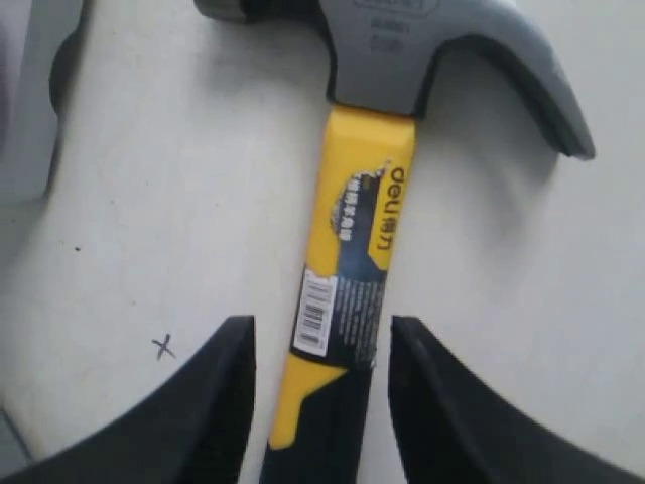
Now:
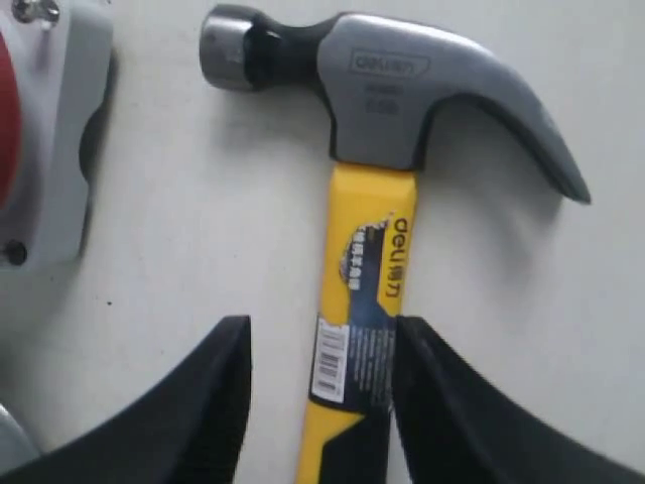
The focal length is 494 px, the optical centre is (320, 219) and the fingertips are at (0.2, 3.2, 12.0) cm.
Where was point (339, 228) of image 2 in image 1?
[333, 175]
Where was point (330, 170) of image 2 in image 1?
[326, 113]
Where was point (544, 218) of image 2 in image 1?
[539, 176]
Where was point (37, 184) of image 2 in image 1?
[5, 108]
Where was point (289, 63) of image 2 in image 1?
out of view
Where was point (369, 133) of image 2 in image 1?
[371, 74]
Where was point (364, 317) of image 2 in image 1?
[353, 269]
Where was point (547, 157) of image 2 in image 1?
[555, 111]
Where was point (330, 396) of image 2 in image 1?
[312, 350]
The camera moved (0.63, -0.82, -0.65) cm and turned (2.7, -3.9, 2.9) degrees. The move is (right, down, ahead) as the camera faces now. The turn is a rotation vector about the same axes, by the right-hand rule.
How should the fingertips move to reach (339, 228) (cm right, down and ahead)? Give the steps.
Same point in image 1: (333, 175)
Lens distortion: small
With the camera's turn undone = (333, 175) rotated by (-2.7, 3.9, -2.9) degrees = (365, 197)
Disparity in y = 197 - 228 = -31 px
Pixels from centre = 197 - 219 = -22 px
Depth = (focal length · move down - pixels from centre · move ahead) / disparity = (494 · (-0.82) - (-22) · (-0.65)) / (-31) = (-405.08 - 14.3) / (-31) = -419.38 / (-31) = 13.5 cm
Right of the camera = (x - centre x) · depth / focal length = (339 - 320) · 13.5 / 494 = 0.5 cm
Down from the camera = (y - centre y) · depth / focal length = (228 - 219) · 13.5 / 494 = 0.2 cm
Offset = (right, down, depth) - fingertips = (0.5, 0.2, 13.5) - (0.2, 3.2, 12.0) = (0.3, -3.0, 1.5) cm
Between the fingers? no
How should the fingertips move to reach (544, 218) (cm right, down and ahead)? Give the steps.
Same point in image 1: (539, 176)
Lens distortion: small
With the camera's turn undone = (539, 176) rotated by (-2.7, 3.9, -2.9) degrees = (578, 186)
Disparity in x = 578 - 544 = 34 px
Pixels from centre = 578 - 320 = 258 px
Depth = (focal length · move right - pixels from centre · move ahead) / disparity = (494 · 0.63 - 258 · (-0.65)) / 34 = (311.22 - (-167.7)) / 34 = 478.92 / 34 = 14.1 cm
Right of the camera = (x - centre x) · depth / focal length = (544 - 320) · 14.1 / 494 = 6.4 cm
Down from the camera = (y - centre y) · depth / focal length = (218 - 219) · 14.1 / 494 = 0.0 cm
Offset = (right, down, depth) - fingertips = (6.4, 0.0, 14.1) - (0.2, 3.2, 12.0) = (6.2, -3.2, 2.1) cm
Between the fingers? no
